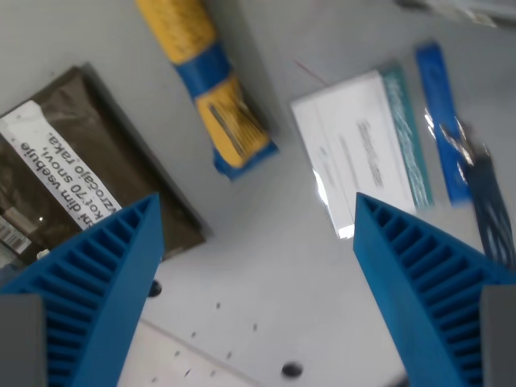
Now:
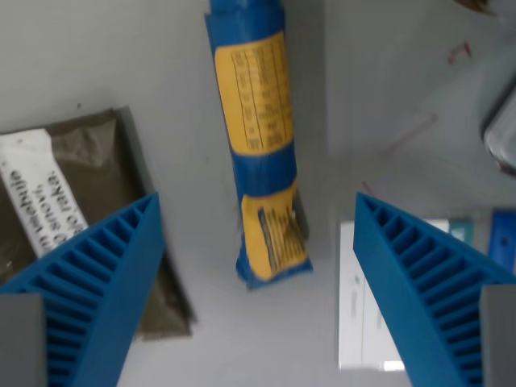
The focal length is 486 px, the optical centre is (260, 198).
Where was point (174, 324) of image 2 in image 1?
[189, 236]
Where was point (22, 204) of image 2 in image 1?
[38, 168]
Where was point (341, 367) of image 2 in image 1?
[339, 235]
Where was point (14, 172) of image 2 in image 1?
[23, 145]
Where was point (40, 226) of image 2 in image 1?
[58, 183]
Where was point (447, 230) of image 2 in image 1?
[381, 80]
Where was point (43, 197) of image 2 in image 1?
[51, 157]
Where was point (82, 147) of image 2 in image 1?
[64, 104]
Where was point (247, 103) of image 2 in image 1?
[163, 15]
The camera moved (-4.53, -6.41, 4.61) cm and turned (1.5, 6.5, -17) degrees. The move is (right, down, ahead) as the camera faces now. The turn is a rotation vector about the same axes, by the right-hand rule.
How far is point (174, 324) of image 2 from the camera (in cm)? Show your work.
Same point in image 1: (189, 236)
Lens distortion: small
Without the rotation = (189, 236) rotated by (-1.5, -6.5, 17) degrees = (122, 218)
Parallax in y = 218 - 324 = -106 px
Pixels from centre = 218 - 198 = 20 px
Depth = (focal length * move down - pixels from centre * move ahead) / parallax = (486 * (-6.41) - 20 * 4.61) / (-106) = (-3115.26 - 92.2) / (-106) = -3207.46 / (-106) = 30.3 cm
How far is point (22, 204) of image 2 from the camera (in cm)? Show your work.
Same point in image 1: (38, 168)
Lens distortion: small
Without the rotation = (38, 168) rotated by (-1.5, -6.5, 17) degrees = (-13, 104)
Parallax in y = 104 - 204 = -100 px
Pixels from centre = 104 - 198 = -94 px
Depth = (focal length * move down - pixels from centre * move ahead) / parallax = (486 * (-6.41) - (-94) * 4.61) / (-100) = (-3115.26 - (-433.34)) / (-100) = -2681.92 / (-100) = 26.8 cm
